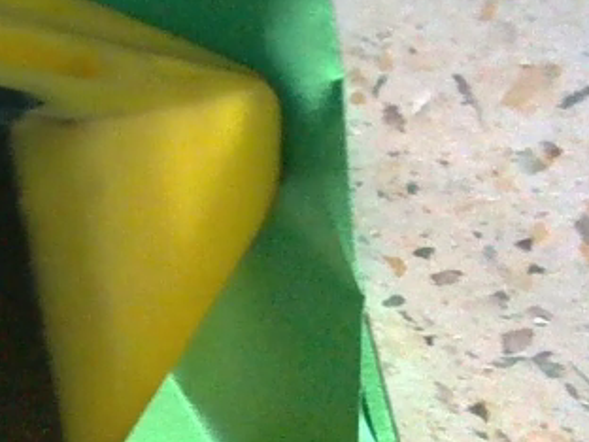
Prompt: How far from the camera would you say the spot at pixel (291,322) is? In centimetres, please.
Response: ~9.1 cm

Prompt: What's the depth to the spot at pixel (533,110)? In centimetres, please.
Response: ~7.0 cm

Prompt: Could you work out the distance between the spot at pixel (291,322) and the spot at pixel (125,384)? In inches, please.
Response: ~1.3 in

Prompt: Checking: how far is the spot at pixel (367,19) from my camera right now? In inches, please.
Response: ~2.9 in

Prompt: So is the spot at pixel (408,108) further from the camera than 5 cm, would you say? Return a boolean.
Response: true

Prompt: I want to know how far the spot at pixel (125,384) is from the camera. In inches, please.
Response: ~2.4 in

